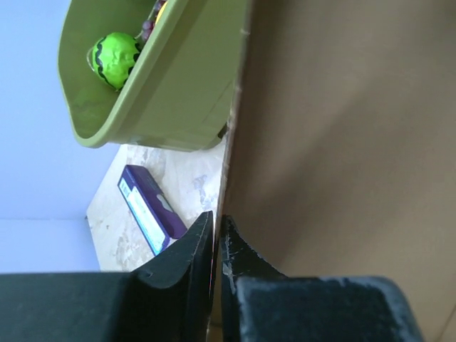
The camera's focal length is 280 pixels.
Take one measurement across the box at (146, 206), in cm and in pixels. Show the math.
Physical size: about 5.7 cm
Endpoints: (133, 214), (164, 197)
Size in the image = sqrt((164 - 133)^2 + (214 - 197)^2) = 35 px
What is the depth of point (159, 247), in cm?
40.0
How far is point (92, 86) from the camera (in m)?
0.41
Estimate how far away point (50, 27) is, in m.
0.41
